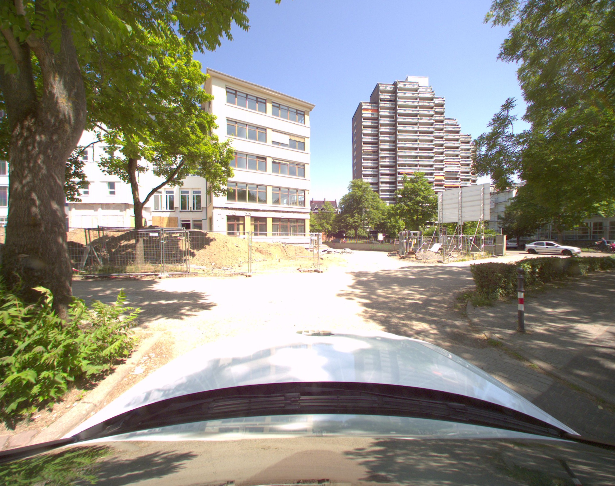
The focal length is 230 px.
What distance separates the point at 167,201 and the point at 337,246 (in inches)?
1098

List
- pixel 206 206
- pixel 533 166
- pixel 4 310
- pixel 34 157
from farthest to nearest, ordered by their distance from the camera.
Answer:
pixel 206 206
pixel 533 166
pixel 34 157
pixel 4 310

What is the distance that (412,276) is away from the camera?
10.4 m

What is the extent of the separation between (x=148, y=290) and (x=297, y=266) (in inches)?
330

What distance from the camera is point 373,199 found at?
4431cm

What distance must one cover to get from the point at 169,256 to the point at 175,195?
23.1 metres

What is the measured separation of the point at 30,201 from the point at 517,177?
11.1 m

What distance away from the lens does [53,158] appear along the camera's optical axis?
9.04 ft

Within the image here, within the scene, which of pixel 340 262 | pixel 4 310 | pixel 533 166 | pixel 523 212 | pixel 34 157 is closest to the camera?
pixel 4 310

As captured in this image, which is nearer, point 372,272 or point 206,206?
point 372,272

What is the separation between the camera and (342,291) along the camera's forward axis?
7310 millimetres

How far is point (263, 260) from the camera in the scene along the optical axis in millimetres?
17413

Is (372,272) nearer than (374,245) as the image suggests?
Yes

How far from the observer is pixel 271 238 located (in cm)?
3089

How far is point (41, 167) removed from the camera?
267cm

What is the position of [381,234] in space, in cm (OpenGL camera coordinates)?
(2102, 206, -6936)

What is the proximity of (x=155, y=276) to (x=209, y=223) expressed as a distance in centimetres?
2336

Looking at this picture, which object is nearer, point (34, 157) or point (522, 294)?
point (34, 157)

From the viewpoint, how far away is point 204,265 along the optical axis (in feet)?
43.6

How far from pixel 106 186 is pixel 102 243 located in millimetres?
18773

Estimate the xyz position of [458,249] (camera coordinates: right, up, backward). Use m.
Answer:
(15.55, -0.79, -24.41)

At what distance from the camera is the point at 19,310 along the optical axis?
6.29 ft

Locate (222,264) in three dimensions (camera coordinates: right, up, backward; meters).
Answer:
(-5.47, -1.41, -14.04)
